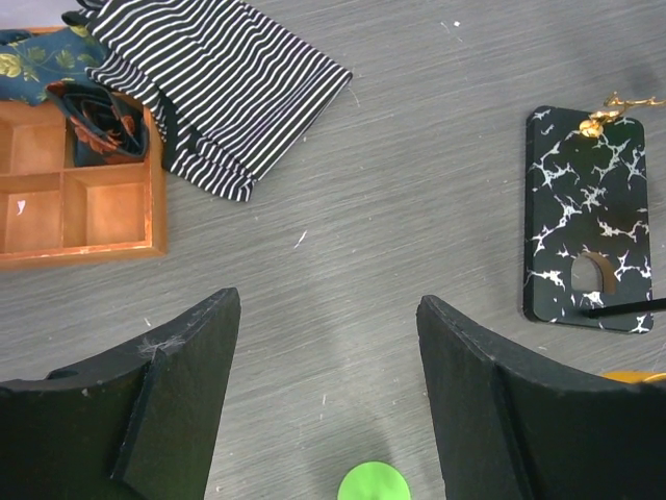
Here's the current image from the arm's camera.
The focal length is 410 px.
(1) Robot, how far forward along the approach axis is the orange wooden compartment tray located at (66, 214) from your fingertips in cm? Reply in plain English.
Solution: Around 20.9 centimeters forward.
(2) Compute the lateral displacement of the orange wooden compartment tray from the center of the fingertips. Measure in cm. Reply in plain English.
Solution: 27.2 centimeters to the left to line up with the orange wooden compartment tray.
